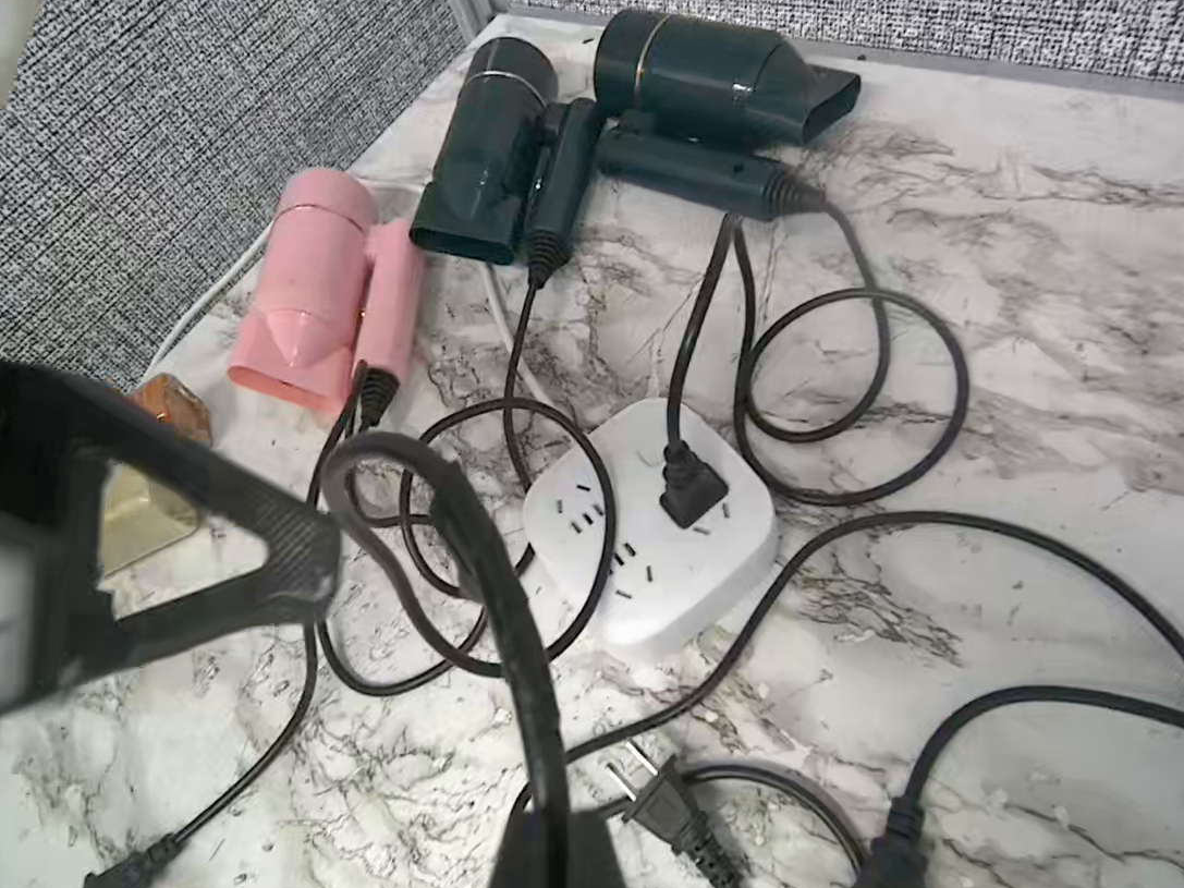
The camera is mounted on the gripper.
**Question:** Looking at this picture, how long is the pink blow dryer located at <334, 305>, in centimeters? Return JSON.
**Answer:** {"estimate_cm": 15.4}

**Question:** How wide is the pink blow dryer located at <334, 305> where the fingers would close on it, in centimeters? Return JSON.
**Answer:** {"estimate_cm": 9.8}

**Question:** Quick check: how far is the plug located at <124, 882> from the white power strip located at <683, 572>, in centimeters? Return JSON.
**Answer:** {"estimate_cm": 29.5}

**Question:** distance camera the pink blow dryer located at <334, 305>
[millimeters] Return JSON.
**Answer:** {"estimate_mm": 461}

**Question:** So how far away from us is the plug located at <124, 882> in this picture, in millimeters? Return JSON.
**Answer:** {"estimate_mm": 343}

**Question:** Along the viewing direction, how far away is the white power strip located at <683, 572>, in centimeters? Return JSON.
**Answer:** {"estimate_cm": 31.3}

